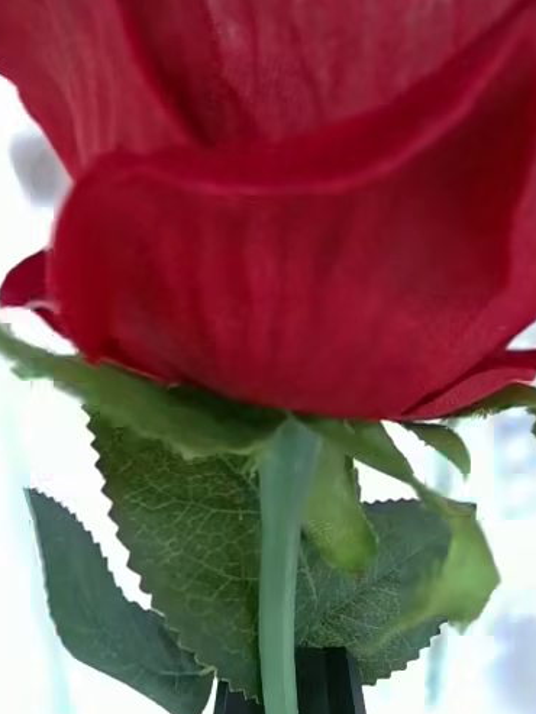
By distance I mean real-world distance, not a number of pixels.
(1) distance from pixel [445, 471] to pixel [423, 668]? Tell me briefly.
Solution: Pixel [445, 471] and pixel [423, 668] are 4.6 inches apart.
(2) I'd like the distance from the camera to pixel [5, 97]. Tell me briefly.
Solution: The z-distance from the camera to pixel [5, 97] is 9.8 inches.
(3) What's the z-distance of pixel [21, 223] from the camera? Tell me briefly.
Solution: Measured from the camera, pixel [21, 223] is 10.0 inches away.
